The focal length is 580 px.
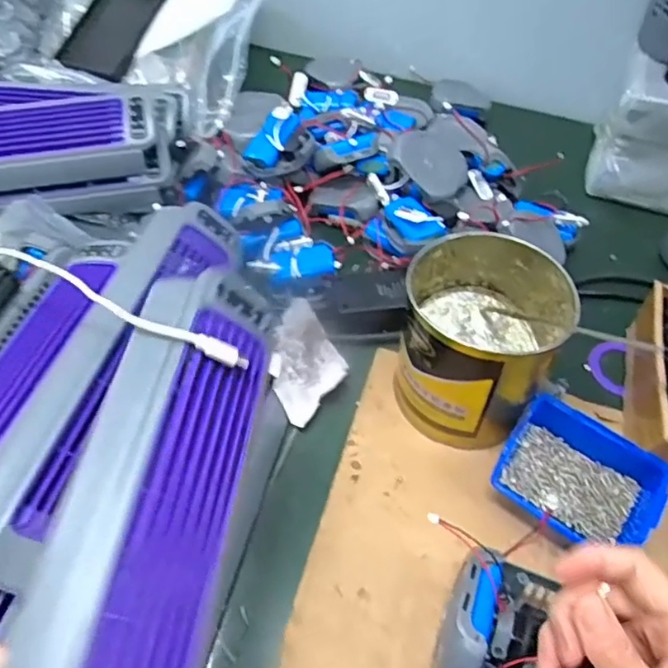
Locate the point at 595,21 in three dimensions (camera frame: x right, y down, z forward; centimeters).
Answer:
(31.0, -36.8, 66.2)

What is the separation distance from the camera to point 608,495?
42.1 centimetres

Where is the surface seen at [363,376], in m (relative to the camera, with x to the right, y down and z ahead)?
(0.027, 0.037, 0.505)

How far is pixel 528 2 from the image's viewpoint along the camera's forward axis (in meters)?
0.722

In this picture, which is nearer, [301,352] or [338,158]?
[301,352]

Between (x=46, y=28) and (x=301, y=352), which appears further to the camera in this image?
(x=46, y=28)

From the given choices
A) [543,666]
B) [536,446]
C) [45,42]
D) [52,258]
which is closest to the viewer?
[543,666]

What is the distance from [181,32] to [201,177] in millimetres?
199

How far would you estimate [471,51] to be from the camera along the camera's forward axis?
79.9 centimetres

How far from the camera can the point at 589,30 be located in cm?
67.2

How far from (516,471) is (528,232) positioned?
0.244 meters

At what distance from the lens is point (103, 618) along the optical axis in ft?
0.733

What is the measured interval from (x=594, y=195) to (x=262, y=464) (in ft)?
1.599

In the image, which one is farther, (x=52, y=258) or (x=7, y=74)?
(x=7, y=74)

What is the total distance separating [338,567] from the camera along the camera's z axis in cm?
40.5

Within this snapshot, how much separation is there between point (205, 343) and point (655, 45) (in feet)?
2.007

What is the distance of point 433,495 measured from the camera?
0.438 m

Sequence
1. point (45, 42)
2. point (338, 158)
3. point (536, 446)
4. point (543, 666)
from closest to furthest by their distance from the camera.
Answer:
point (543, 666), point (536, 446), point (338, 158), point (45, 42)

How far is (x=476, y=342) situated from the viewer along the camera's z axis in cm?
47.8

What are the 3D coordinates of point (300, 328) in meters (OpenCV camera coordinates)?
(-0.026, -0.004, 0.471)

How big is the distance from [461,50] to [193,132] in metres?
0.422

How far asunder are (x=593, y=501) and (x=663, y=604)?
0.167 metres

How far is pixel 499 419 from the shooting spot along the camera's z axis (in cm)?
43.9
